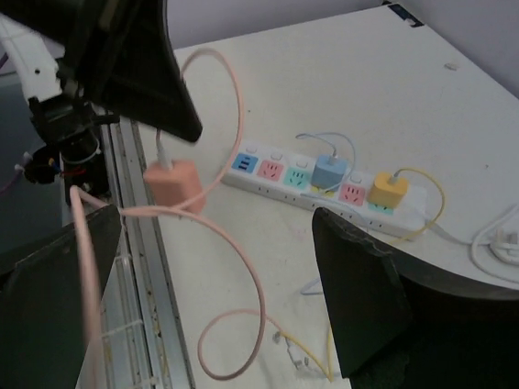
Query: For the power strip to end up at the pink plug at x=177, y=184, does it shift right or left?
Result: left
Query: Horizontally in the photo, is the path from the power strip to the yellow plug at x=387, y=194 to the right or to the left?
Result: right
Query: When the yellow plug at x=387, y=194 is the comparison point, does the pink plug at x=177, y=184 sit farther from the camera or closer to it?
Result: closer
Query: The pink plug at x=177, y=184 is staying where it is; to get the power strip there, must it go farther from the camera or closer to it?
Result: closer
